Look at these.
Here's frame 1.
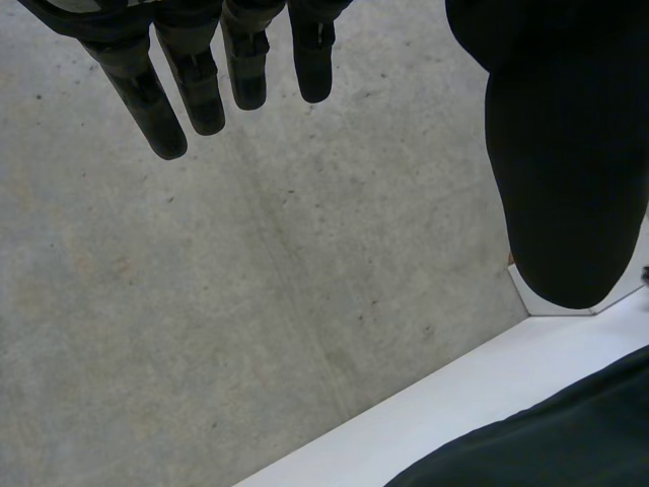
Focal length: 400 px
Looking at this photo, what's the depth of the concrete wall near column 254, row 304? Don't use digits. seventy-one centimetres
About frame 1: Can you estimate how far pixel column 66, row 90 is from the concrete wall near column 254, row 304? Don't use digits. fifty-one centimetres
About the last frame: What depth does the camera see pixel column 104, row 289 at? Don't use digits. sixty-six centimetres
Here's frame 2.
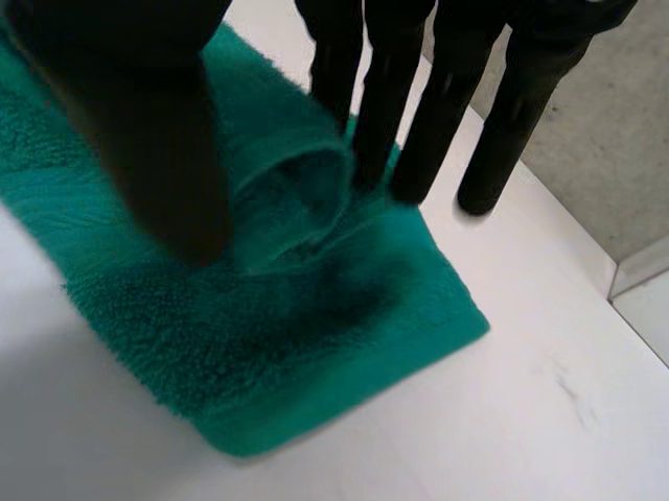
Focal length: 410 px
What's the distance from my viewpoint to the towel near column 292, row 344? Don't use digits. seventeen centimetres
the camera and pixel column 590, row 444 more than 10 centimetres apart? yep
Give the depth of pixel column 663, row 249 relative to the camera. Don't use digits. forty-eight centimetres
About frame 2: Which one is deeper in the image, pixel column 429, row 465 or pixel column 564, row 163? pixel column 564, row 163
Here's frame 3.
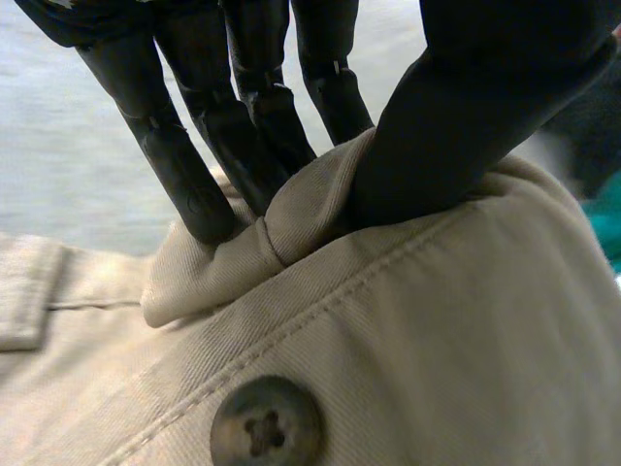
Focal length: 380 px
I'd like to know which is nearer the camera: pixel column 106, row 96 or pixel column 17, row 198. pixel column 17, row 198
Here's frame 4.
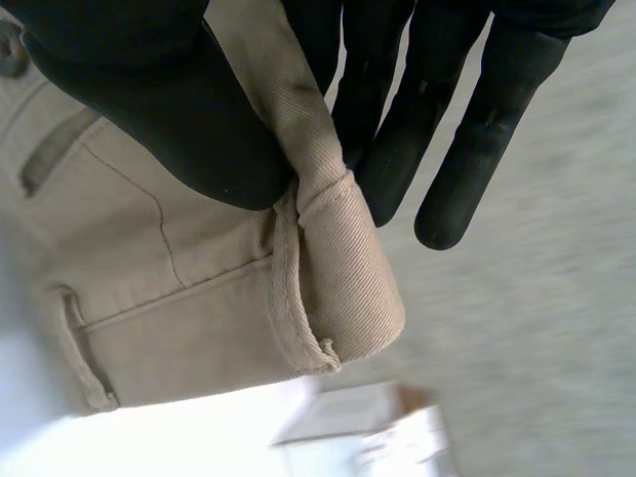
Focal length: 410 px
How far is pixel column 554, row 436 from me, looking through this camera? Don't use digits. fifty-one centimetres
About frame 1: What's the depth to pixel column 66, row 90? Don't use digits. seventy centimetres
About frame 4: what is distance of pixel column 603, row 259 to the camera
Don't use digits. forty-nine centimetres
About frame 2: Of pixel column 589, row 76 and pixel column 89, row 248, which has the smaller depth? pixel column 89, row 248
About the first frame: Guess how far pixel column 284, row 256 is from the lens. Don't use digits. seventy-four centimetres
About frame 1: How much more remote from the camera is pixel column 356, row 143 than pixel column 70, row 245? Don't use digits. fifteen centimetres
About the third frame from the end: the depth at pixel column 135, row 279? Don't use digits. fifteen centimetres
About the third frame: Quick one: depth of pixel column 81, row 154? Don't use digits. sixty-eight centimetres
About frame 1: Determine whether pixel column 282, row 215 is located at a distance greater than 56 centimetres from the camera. yep
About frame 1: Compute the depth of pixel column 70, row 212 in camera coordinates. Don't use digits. sixty-seven centimetres
